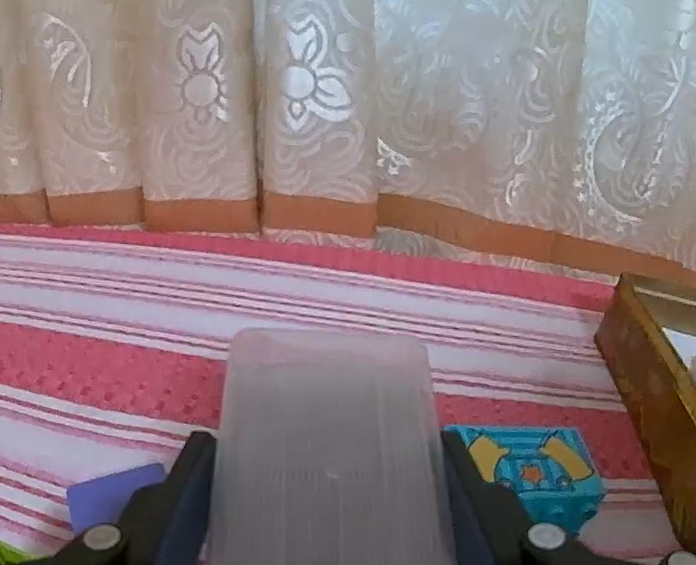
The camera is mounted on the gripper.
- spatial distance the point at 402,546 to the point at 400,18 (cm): 35.1
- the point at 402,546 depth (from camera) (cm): 9.4
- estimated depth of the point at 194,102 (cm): 32.3
